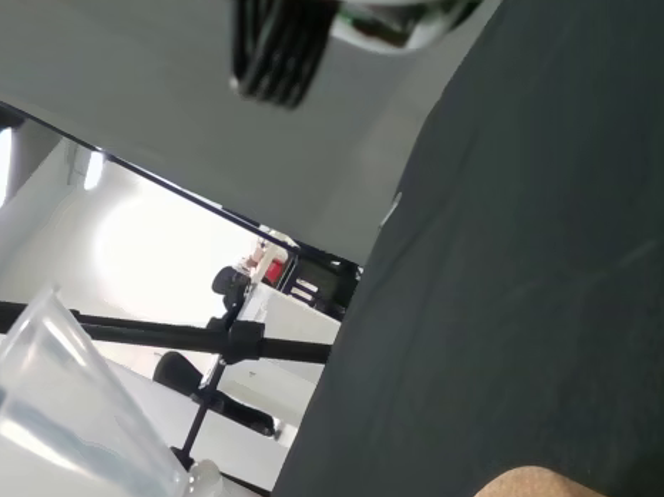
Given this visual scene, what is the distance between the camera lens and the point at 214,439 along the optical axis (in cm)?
287.2

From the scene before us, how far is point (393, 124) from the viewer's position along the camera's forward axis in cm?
187.1

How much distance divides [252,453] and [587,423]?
272.4 centimetres

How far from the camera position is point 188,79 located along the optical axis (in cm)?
192.3

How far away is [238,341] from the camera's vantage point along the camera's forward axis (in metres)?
0.785

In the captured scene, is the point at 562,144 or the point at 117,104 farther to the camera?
the point at 117,104

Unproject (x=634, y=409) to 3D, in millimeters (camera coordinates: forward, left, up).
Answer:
(215, -75, -40)

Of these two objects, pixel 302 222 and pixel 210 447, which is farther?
pixel 210 447

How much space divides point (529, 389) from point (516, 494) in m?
0.110

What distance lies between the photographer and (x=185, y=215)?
5805 mm

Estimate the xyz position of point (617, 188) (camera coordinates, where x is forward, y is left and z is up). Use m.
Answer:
(0.300, -0.099, 0.021)

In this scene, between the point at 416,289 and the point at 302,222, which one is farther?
the point at 302,222

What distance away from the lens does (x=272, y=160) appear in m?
2.056

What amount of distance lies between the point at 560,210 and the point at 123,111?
182.1 centimetres

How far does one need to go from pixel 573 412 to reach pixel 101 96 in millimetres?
1922

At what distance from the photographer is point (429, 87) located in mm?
1767

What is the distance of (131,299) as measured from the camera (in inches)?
223.12

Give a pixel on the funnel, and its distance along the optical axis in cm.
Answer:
(34, 482), 14.1 cm
